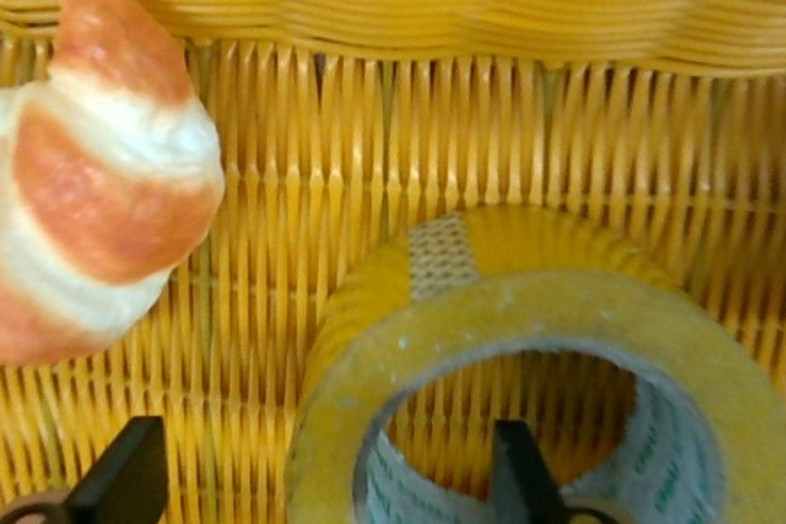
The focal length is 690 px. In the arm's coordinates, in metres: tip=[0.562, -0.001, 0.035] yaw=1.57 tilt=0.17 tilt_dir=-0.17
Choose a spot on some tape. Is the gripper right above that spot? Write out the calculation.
Tape: pixel (542, 399)
Going straight down, the gripper lands at: (327, 470)
Offset right in the image ≈ 0.059 m
Offset up in the image ≈ -0.003 m
Image right, in the arm's axes = (cos(yaw), sin(yaw)) = (cos(1.57), sin(1.57)) = (0.001, 1.000)
Image up, in the arm's axes = (-sin(yaw), cos(yaw)) = (-1.000, 0.001)
Move = offset right × image right + offset up × image up = 0.059 × (0.001, 1.000) + (-0.003) × (-1.000, 0.001) = (0.003, 0.059) m
Goal = tip + move = (0.562, -0.001) + (0.003, 0.059) = (0.565, 0.058) m
Distance to move = √(0.003² + 0.059²) = 0.059 m
Lined up (within 0.02 m)? 0.059 ≥ 0.02, so no
